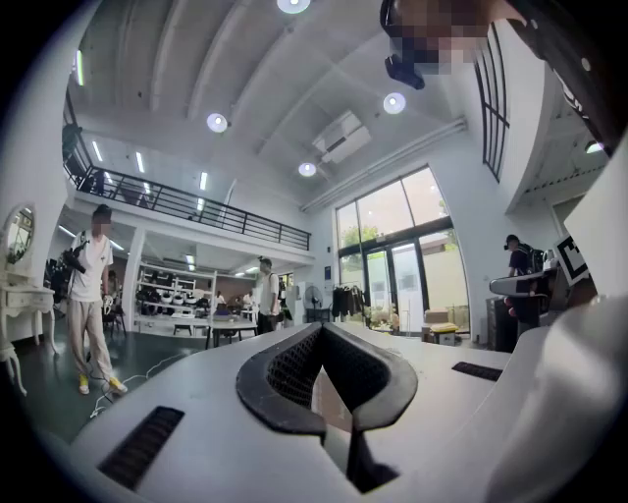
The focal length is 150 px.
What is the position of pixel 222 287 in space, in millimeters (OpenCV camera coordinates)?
(-4558, 1701, 6137)

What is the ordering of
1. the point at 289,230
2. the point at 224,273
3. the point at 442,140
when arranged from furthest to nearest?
the point at 224,273
the point at 289,230
the point at 442,140

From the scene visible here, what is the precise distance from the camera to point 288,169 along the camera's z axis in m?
5.319

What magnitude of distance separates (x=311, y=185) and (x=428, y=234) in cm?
483.2

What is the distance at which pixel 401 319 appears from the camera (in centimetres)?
319.9

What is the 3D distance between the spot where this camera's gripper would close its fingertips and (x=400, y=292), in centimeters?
396.4

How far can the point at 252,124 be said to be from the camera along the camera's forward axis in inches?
142.31

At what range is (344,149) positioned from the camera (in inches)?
148.94

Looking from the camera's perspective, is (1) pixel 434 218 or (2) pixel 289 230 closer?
(1) pixel 434 218

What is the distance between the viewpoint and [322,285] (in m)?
4.949

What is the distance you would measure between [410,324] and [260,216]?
5.141 meters

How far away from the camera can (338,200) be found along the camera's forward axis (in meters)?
5.247

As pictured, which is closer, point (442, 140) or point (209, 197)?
point (442, 140)

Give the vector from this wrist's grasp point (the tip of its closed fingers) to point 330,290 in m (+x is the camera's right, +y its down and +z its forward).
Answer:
(0.315, 1.205, 4.554)

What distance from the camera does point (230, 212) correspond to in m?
4.094

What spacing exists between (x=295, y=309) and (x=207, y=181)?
606.5cm

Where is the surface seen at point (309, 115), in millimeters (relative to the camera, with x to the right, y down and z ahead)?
(-308, -3973, 3481)

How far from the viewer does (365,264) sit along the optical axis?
427.9cm

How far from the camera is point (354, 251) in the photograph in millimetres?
4643

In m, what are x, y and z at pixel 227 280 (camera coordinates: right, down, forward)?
(-4.450, 1.419, 6.415)

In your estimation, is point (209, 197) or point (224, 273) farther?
point (224, 273)

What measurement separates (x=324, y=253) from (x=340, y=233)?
943 mm

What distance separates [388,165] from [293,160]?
326.2cm

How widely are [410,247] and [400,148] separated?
8.748ft

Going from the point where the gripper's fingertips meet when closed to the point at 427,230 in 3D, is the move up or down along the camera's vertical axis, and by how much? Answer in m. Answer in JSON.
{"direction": "up", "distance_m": 0.555}

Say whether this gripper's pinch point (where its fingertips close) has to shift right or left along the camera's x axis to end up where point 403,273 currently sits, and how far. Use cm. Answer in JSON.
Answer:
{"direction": "right", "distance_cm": 209.0}

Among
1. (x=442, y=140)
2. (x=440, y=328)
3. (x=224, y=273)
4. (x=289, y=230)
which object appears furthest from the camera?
(x=224, y=273)
